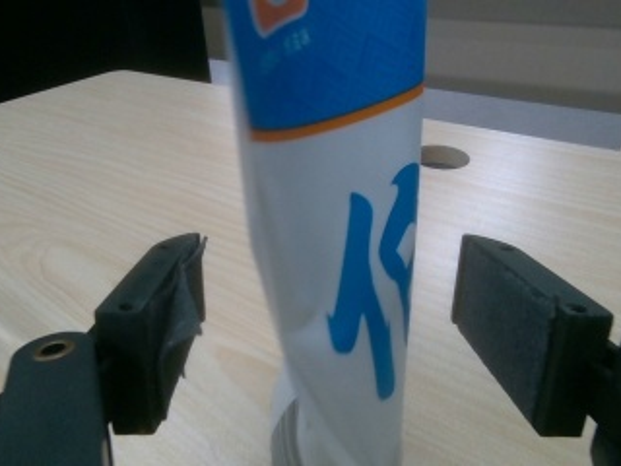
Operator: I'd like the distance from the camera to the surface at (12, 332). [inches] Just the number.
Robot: 8.4
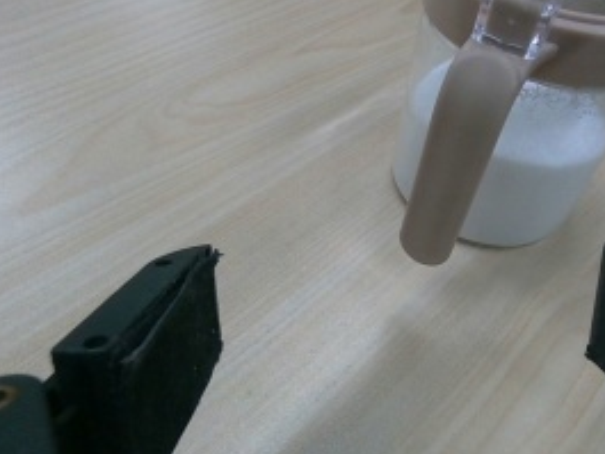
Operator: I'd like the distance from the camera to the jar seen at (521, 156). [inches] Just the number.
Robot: 6.0
